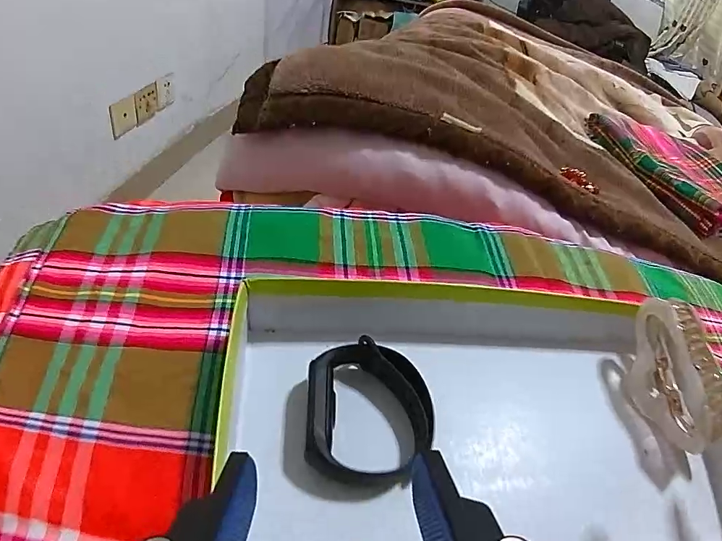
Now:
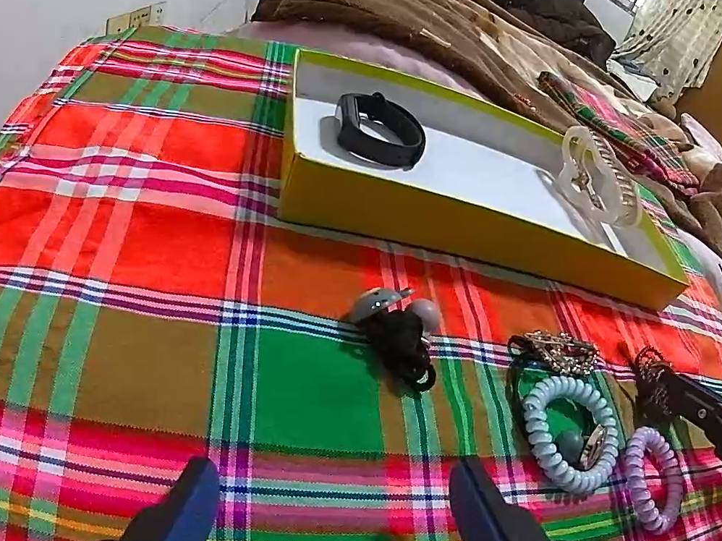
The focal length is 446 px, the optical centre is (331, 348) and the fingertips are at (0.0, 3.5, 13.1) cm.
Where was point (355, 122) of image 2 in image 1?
[325, 437]
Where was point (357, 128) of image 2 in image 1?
[328, 453]
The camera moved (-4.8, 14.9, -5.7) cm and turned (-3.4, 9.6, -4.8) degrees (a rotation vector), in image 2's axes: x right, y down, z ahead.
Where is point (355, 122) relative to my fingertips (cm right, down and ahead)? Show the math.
In image 1: (325, 437)
Lens distortion: too large to triangulate
Depth: about 22.5 cm
Right of the camera: about 1.4 cm
Down from the camera: about -12.6 cm
From the fingertips = (right, down, depth) - fingertips = (1.4, -12.6, 22.5) - (0.0, 3.5, 13.1) = (1.4, -16.1, 9.4) cm
Between the fingers? no
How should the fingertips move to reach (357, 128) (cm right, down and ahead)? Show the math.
In image 1: (328, 453)
Lens distortion: too large to triangulate
Depth: about 22.3 cm
Right of the camera: about 1.5 cm
Down from the camera: about -12.1 cm
From the fingertips = (right, down, depth) - fingertips = (1.5, -12.1, 22.3) - (0.0, 3.5, 13.1) = (1.5, -15.6, 9.2) cm
Between the fingers? no
